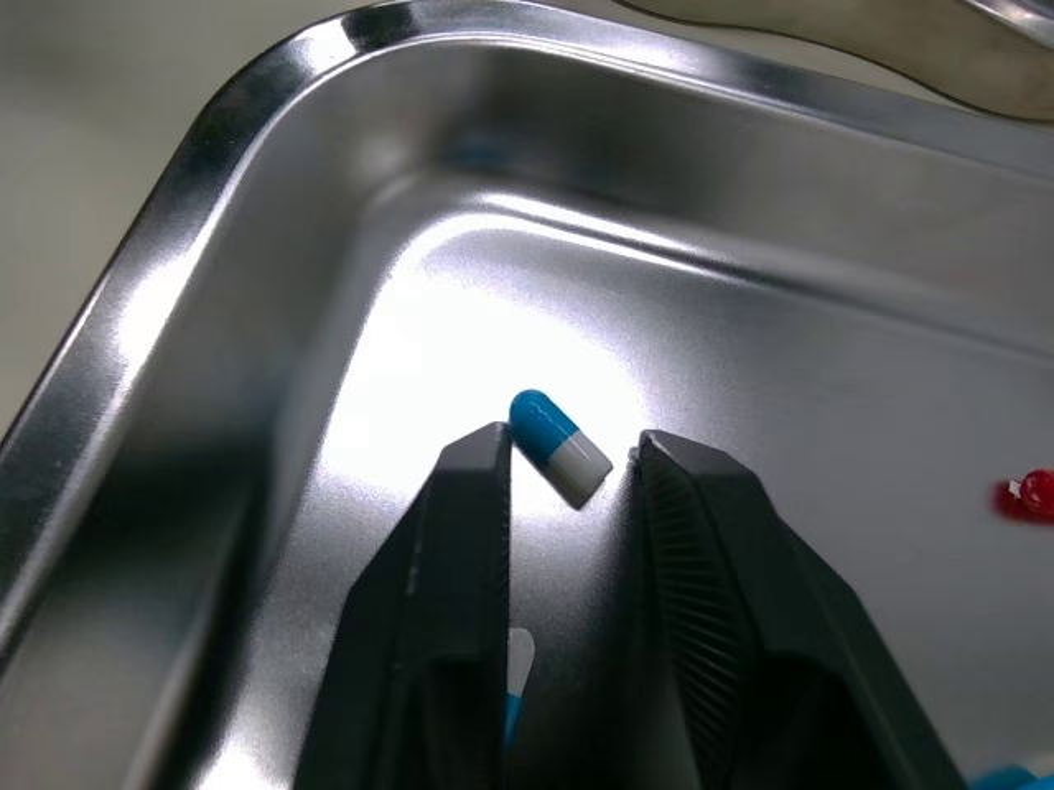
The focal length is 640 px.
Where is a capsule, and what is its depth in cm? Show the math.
Location: (550, 440)
Opposite edges: (512, 403), (595, 487)
Span in the image = sqrt((595 - 512)^2 + (487 - 403)^2) = 118 px
Physical span ≈ 1.9 cm
Distance = focal length * physical span / span in the image = 640 * 1.9 / 118 = 10.3 cm
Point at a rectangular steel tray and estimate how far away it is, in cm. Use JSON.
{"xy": [445, 206], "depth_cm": 11.5}
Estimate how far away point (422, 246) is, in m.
0.114
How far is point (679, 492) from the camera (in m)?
0.080
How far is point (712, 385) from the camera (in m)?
0.111
